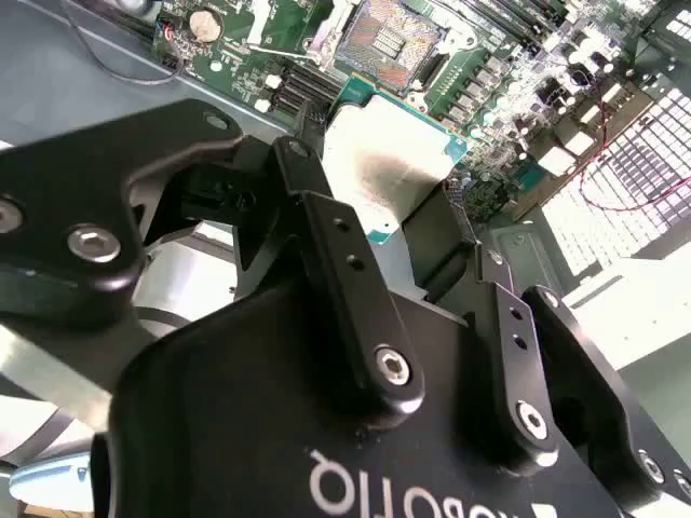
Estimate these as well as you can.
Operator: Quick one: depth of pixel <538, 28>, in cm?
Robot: Roughly 27.5 centimetres.
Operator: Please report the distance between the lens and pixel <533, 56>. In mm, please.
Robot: Roughly 286 millimetres.
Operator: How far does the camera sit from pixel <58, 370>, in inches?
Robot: Roughly 2.4 inches.
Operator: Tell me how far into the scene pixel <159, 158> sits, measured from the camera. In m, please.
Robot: Roughly 0.086 metres from the viewpoint.
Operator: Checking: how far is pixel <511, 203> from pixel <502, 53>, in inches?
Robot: About 4.5 inches apart.
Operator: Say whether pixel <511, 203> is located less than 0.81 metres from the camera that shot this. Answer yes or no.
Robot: Yes.
